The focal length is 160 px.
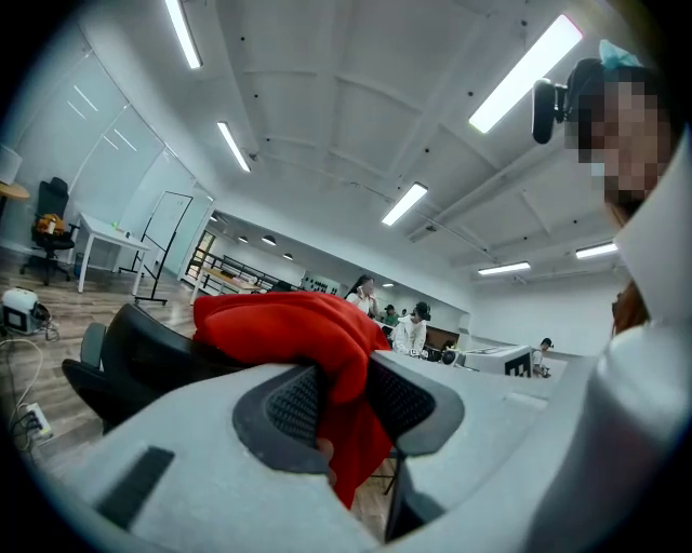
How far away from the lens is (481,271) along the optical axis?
3.160 m

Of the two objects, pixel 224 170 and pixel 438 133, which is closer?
pixel 438 133

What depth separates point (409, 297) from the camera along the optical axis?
5.327 meters

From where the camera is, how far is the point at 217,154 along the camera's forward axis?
2.777 meters

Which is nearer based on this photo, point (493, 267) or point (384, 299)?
point (493, 267)

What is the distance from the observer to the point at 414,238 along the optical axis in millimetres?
4223

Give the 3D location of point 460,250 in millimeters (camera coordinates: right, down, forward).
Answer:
(3148, -662, 3975)

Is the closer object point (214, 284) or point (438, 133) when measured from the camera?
point (438, 133)

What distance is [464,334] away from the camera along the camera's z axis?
14.923ft

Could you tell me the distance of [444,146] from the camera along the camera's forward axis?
6.174ft

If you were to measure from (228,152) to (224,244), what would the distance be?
3.575 metres

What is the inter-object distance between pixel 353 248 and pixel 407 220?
1574 millimetres

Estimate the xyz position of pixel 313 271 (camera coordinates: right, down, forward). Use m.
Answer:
(-1.182, -0.078, 5.674)

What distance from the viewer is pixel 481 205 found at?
2.224m

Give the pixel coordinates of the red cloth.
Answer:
[324,346]

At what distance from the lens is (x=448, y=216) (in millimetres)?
3048

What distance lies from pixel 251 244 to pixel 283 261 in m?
1.349

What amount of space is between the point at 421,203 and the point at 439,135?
5.128 feet
